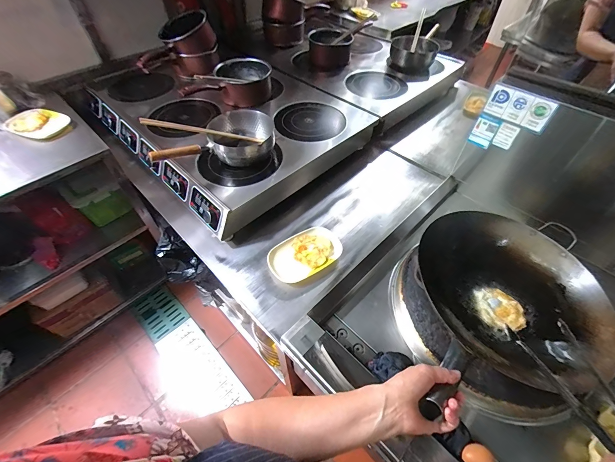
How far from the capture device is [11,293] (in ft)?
3.817

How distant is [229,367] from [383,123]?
1.288 metres

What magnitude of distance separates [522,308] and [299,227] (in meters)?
0.621

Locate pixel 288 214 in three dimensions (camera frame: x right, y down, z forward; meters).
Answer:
(-0.071, -0.060, 1.039)

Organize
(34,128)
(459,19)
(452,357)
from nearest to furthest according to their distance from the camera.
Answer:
1. (452,357)
2. (34,128)
3. (459,19)

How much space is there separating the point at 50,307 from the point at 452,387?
5.339ft

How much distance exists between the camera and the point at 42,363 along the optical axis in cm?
134.0

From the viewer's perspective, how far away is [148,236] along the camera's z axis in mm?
1593

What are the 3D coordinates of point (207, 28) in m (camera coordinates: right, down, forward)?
(-0.444, -0.896, 1.269)

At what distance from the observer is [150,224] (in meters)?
1.316

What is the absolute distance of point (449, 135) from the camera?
1269 mm

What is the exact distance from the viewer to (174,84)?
137.4cm

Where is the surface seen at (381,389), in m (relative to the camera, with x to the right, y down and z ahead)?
(0.092, 0.196, 0.354)

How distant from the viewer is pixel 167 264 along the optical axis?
1144mm

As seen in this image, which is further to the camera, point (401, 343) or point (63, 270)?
point (63, 270)

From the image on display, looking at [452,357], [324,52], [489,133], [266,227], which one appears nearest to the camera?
[452,357]

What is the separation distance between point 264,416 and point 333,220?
69.2 centimetres

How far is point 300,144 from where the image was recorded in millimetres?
1066

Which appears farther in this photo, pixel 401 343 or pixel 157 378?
pixel 157 378

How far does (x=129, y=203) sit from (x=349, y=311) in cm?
111.4

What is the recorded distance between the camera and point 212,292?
115.1 cm

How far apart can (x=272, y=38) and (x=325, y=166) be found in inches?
42.13

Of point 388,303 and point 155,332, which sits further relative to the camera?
point 155,332
